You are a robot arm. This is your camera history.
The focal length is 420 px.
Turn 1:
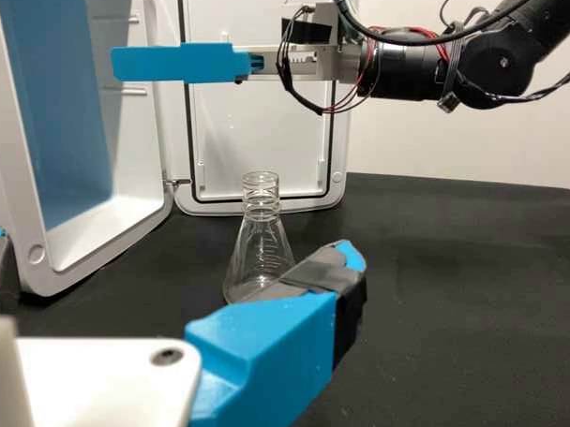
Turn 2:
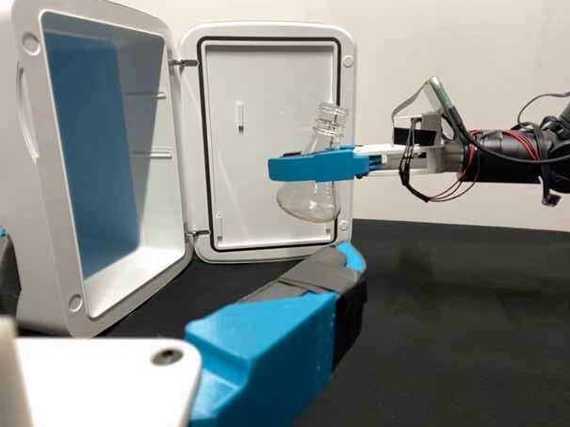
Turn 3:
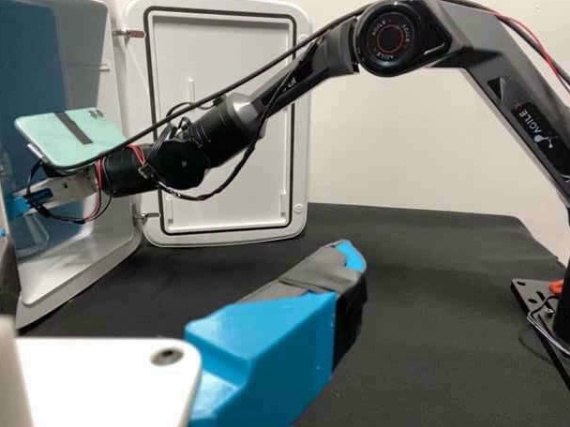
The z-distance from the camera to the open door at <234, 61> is 59.5 centimetres.
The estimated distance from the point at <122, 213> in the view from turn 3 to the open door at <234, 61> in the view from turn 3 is 27.4 centimetres.
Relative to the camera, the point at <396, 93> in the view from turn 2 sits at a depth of 77.8 centimetres.
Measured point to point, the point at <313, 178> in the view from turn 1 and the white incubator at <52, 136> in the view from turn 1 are 37.5 centimetres apart.
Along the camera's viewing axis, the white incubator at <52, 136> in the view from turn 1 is 58.7 centimetres out.
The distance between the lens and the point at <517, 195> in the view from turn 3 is 81.0 centimetres.
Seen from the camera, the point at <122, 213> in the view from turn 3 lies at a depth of 62.0 centimetres.
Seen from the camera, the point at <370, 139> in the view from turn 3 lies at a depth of 80.7 centimetres.
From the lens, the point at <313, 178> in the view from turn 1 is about 64.1 centimetres away.
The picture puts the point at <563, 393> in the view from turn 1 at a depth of 32.2 centimetres.
